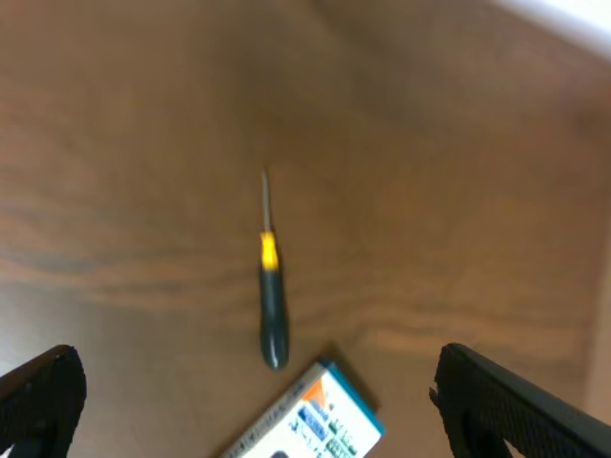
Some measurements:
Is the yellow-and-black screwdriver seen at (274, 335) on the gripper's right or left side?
I'd say right.
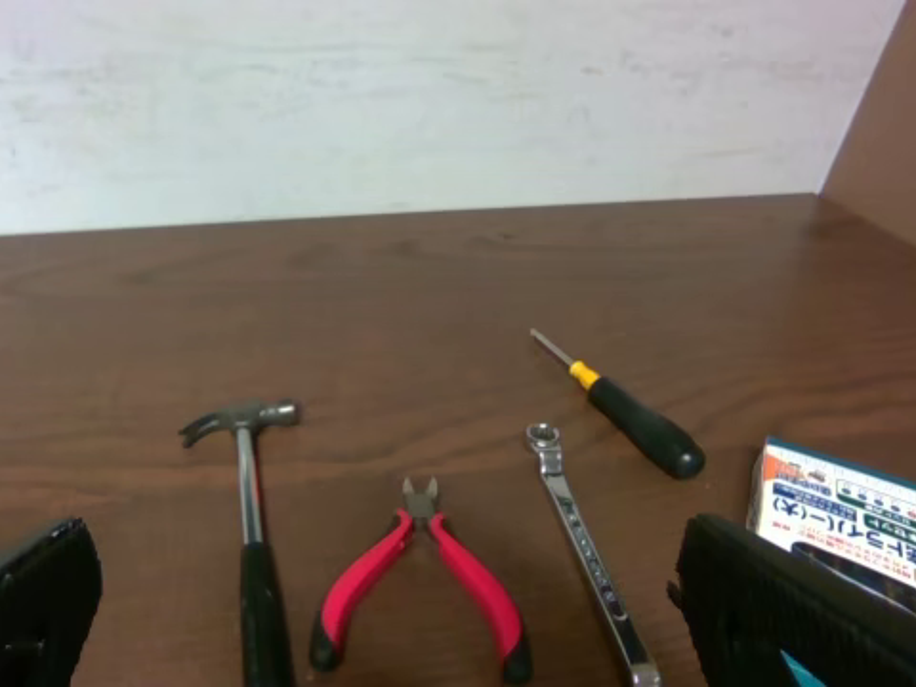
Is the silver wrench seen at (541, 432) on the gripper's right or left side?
I'd say right.
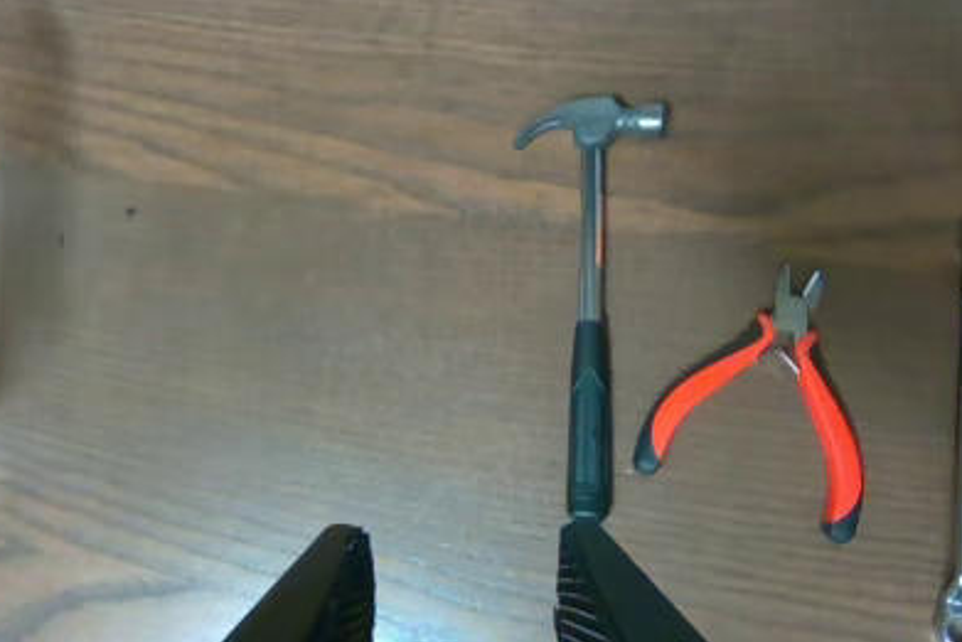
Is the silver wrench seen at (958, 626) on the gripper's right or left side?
I'd say right.
